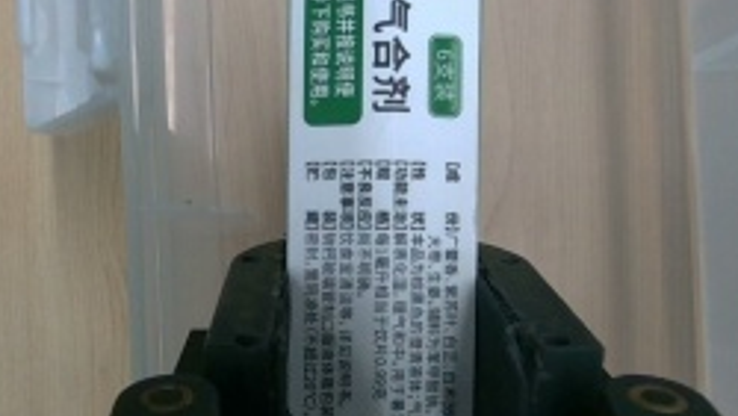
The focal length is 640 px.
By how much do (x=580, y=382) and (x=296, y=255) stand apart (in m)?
0.041

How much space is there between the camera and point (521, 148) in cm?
24.3

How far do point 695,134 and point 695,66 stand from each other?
0.084 ft

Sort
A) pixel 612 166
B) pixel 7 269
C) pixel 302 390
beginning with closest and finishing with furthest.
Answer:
pixel 302 390
pixel 7 269
pixel 612 166

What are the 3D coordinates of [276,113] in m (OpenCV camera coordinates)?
(-0.034, -0.034, 0.235)

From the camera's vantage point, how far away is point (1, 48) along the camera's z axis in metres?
0.225

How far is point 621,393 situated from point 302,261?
0.045 meters

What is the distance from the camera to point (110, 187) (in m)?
0.226

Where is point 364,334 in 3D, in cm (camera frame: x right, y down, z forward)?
(-0.1, 1.8, 9.2)

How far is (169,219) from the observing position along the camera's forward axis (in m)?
0.227

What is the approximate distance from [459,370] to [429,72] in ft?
0.141

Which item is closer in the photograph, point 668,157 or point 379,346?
point 379,346

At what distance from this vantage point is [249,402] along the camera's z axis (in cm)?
7.3

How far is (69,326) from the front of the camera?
0.219m

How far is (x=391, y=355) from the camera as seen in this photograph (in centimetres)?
9.2

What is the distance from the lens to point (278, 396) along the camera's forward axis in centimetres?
7.5

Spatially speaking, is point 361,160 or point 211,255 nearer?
point 361,160
